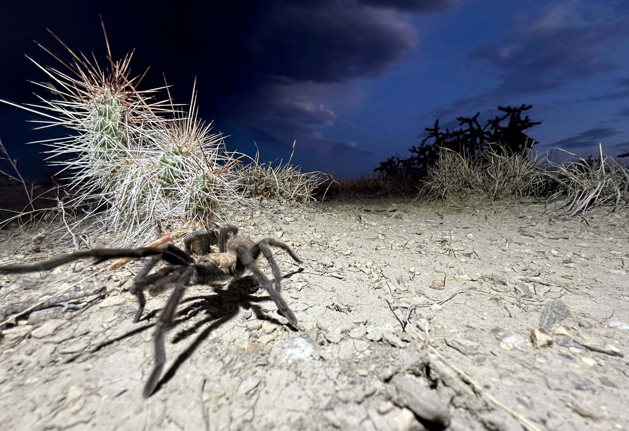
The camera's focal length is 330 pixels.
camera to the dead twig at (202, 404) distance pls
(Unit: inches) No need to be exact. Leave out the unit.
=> 3
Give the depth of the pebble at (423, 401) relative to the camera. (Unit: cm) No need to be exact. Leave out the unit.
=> 8
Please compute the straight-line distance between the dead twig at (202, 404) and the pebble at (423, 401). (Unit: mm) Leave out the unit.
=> 54
